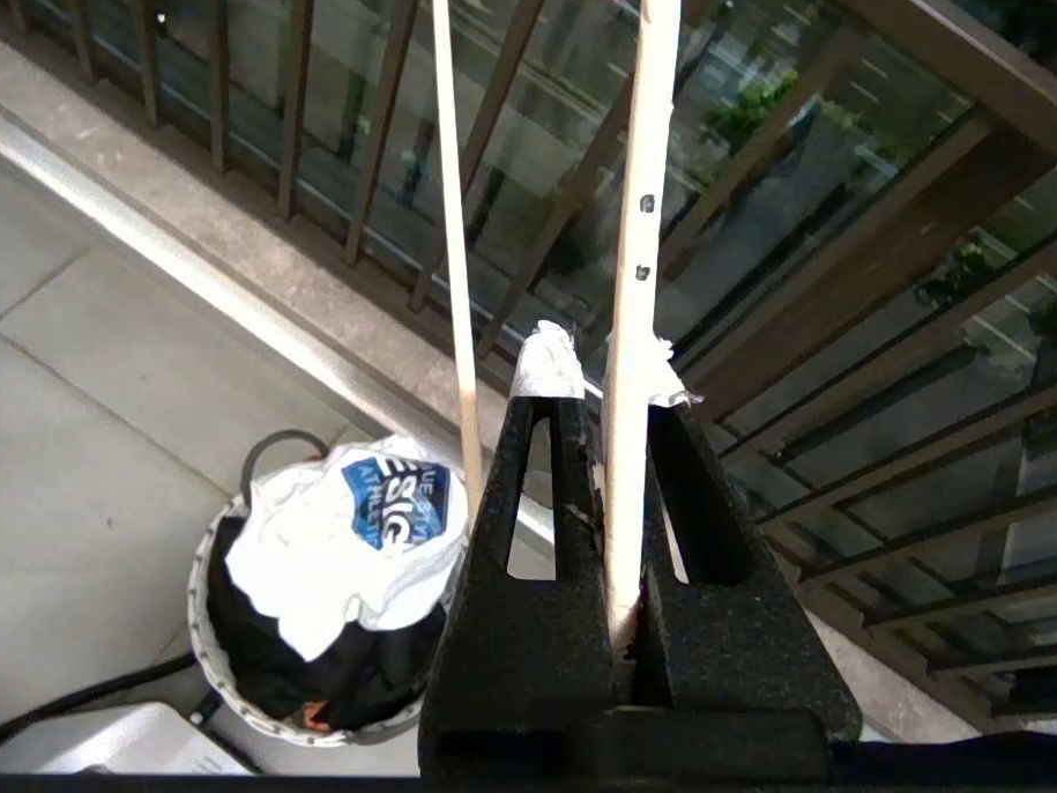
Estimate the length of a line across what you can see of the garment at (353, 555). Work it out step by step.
Real size ~ 22.9 cm
Edge pixels: (317, 461), (382, 630)
Size in pixels = sqrt((382 - 317)**2 + (630 - 461)**2) = 181 px
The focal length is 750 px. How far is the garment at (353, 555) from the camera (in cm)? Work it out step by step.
Distance from the camera = focal length * real size / size in pixels = 750 * 22.9 / 181 = 94.9 cm
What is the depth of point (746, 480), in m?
1.14
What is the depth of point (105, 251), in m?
1.43
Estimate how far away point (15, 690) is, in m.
1.11
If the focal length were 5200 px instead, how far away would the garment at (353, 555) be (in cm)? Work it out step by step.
Distance from the camera = focal length * real size / size in pixels = 5200 * 22.9 / 181 = 657.9 cm
